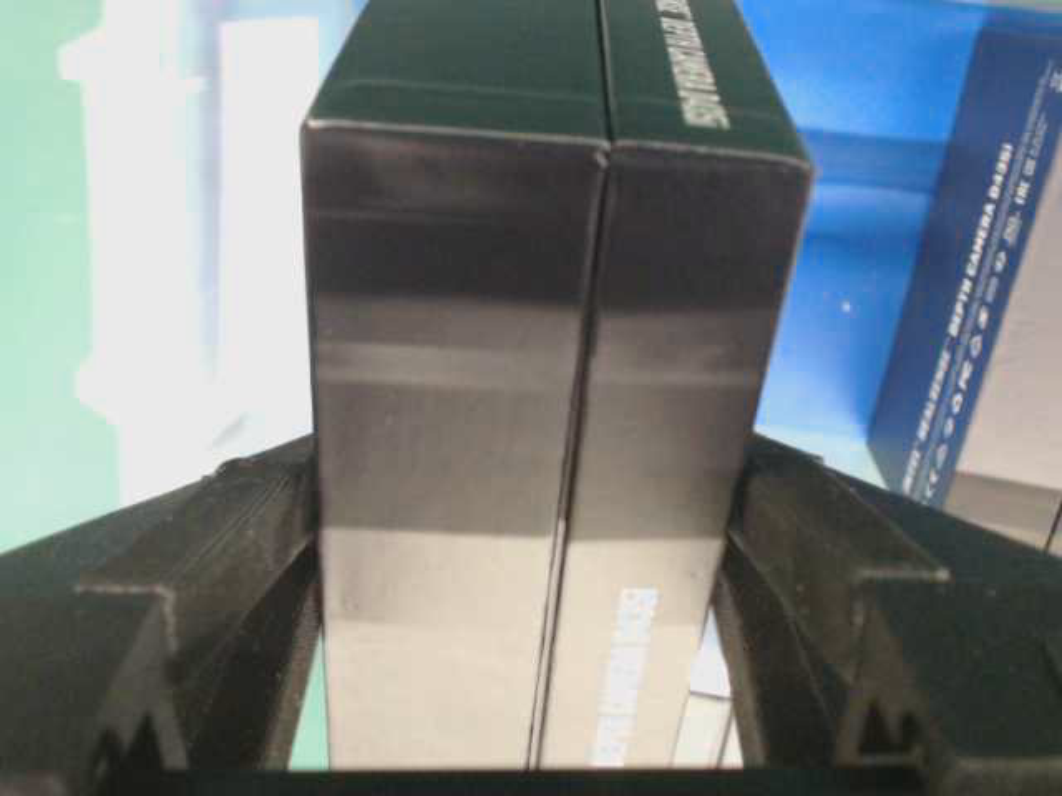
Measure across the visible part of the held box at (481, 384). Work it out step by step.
True size: about 4.8 cm
Edges: (312, 384), (760, 384)
Size in pixels = 760 - 312 = 448 px
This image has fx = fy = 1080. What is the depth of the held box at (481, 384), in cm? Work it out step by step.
Distance from the camera = focal length * true size / size in pixels = 1080 * 4.8 / 448 = 11.6 cm
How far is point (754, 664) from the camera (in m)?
0.127
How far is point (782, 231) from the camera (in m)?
0.104
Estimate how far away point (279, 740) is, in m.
0.127
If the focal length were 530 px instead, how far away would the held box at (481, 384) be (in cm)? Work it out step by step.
Distance from the camera = focal length * true size / size in pixels = 530 * 4.8 / 448 = 5.7 cm
